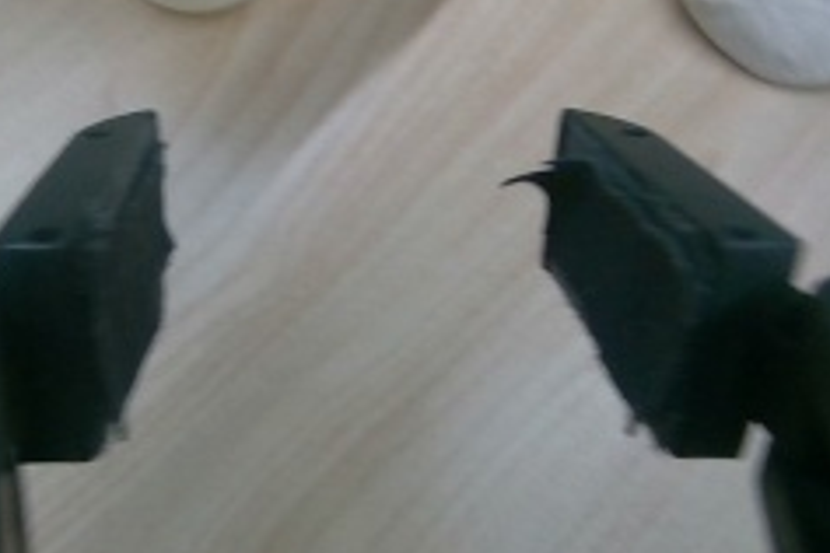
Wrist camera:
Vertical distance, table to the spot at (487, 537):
0.0 centimetres
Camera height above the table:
19.3 centimetres
